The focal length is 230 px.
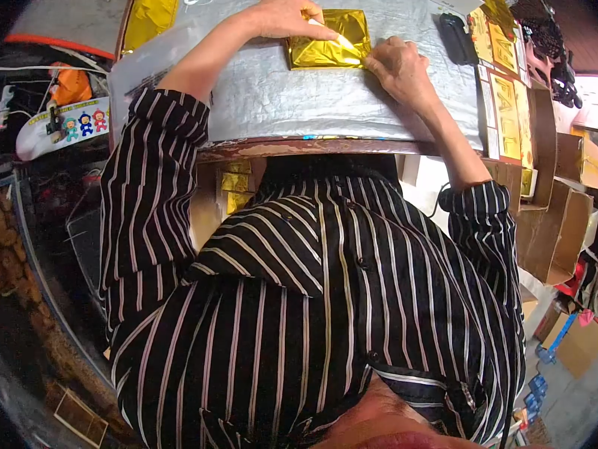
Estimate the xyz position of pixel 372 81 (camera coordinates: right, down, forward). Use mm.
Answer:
(111, -218, 291)

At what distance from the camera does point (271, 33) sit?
0.206m

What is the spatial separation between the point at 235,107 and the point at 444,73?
363mm

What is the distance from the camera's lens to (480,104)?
280 millimetres

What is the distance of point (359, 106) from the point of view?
0.314m

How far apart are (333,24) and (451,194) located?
0.322 meters

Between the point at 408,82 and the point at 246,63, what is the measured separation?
0.245 meters

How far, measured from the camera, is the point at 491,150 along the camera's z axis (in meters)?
0.289

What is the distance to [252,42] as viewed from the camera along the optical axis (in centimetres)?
28.1

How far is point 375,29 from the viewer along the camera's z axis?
0.263 m

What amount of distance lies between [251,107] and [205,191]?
30.38 inches

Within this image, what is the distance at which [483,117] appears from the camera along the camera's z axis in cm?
28.1

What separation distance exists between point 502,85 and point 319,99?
1.260ft

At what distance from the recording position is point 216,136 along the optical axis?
1.101 feet

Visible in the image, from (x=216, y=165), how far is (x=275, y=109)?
75.8cm

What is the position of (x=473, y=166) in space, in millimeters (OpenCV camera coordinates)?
(229, -77, 232)

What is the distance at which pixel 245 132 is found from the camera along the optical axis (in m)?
0.328

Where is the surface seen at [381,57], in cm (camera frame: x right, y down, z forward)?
(11.8, -24.3, 25.4)
